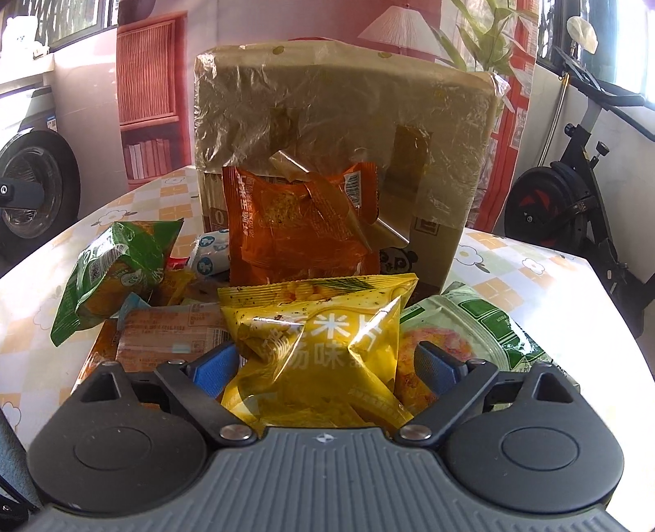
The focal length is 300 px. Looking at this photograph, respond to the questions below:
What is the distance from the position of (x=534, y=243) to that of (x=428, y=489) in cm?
132.4

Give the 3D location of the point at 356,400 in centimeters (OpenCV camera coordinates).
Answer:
(1.2, 5.0, 10.8)

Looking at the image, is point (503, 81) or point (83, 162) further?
point (83, 162)

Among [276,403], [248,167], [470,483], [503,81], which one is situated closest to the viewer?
[470,483]

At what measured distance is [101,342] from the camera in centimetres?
19.4

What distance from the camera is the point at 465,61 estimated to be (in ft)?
2.14

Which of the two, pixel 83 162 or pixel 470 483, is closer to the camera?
pixel 470 483

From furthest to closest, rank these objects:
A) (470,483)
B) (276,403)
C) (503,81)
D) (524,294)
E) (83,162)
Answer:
(83,162), (524,294), (503,81), (276,403), (470,483)

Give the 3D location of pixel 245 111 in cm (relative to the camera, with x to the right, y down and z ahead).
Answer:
(-7.5, -14.9, 25.2)

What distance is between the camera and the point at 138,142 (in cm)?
64.7

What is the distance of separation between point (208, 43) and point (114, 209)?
1.498 feet

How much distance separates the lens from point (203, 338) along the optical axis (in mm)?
180

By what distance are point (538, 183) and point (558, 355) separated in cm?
106.8

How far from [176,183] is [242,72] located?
15.21 inches

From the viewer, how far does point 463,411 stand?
63 mm

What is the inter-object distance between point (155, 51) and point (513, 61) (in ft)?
3.32

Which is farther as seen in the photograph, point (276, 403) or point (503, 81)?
point (503, 81)

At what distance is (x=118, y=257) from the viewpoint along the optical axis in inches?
7.18

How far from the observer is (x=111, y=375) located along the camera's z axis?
0.231 feet

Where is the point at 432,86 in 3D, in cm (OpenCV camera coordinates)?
(7.7, -13.1, 18.0)

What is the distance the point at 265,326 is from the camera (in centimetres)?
12.4

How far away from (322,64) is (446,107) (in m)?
0.10

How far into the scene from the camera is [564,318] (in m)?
0.29
